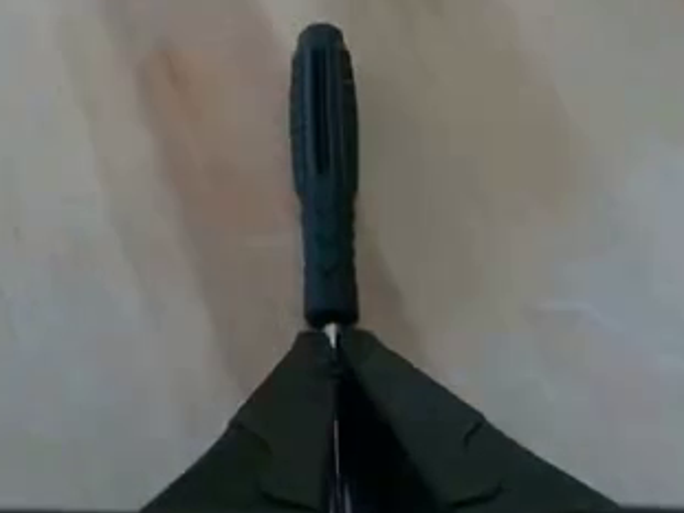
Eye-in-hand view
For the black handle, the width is 10mm.
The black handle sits 121mm from the camera.
